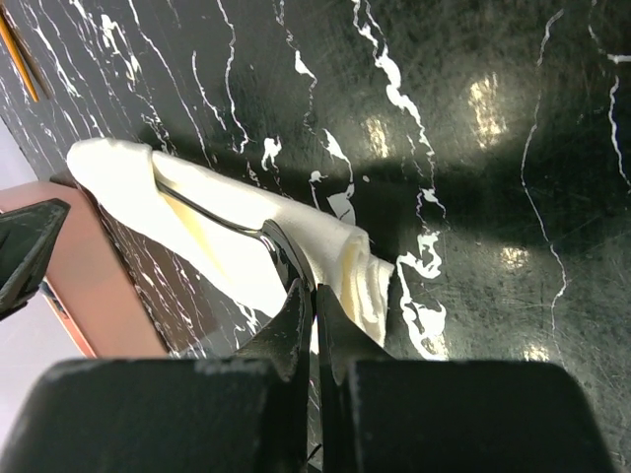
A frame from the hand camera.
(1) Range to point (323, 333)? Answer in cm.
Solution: The camera is 9.7 centimeters from point (323, 333).
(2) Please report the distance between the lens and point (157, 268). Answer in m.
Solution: 0.418 meters or so.
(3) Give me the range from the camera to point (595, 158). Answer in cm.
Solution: Looks like 10.0 centimeters.
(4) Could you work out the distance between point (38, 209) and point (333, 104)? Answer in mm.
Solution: About 240 millimeters.
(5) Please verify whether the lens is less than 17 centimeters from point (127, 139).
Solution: no
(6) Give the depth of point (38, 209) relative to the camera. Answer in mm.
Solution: About 271 millimeters from the camera.
